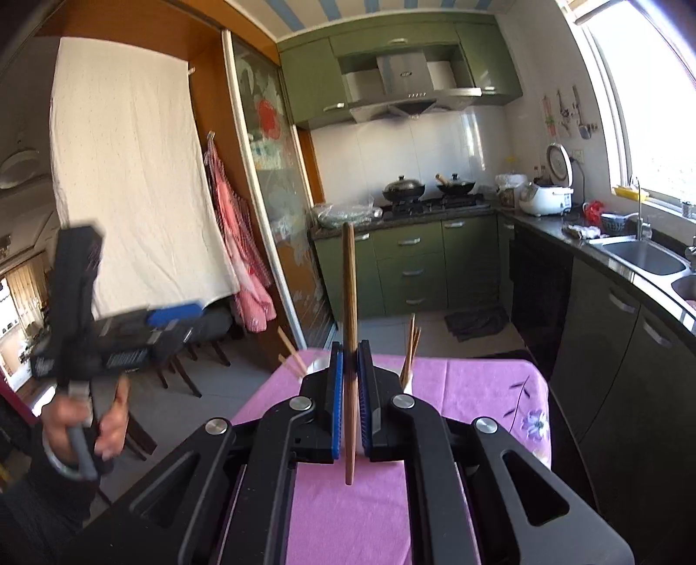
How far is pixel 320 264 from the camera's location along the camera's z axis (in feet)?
6.28

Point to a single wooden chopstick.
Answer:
[349,304]

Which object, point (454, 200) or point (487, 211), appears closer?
point (487, 211)

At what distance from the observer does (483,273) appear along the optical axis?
1726 mm

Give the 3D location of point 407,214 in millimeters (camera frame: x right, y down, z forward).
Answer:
(430, -501, 1781)

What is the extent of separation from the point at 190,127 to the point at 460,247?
1.82 metres

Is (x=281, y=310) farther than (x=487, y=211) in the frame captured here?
No

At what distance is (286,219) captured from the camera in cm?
153.6

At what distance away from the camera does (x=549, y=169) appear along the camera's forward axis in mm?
1174

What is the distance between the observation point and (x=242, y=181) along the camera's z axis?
1.21 meters

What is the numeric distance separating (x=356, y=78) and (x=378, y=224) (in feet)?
4.45

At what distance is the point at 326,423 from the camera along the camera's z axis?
77mm

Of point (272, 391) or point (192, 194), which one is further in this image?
point (192, 194)

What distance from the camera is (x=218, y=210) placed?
1213 millimetres

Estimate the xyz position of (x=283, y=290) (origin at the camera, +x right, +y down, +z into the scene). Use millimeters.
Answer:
(-322, 20, 1372)

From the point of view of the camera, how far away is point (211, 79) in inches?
38.96

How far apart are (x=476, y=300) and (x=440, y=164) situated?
1146 millimetres

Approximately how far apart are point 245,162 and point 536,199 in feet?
4.92

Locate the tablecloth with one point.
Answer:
(348, 522)

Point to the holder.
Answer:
(406,389)
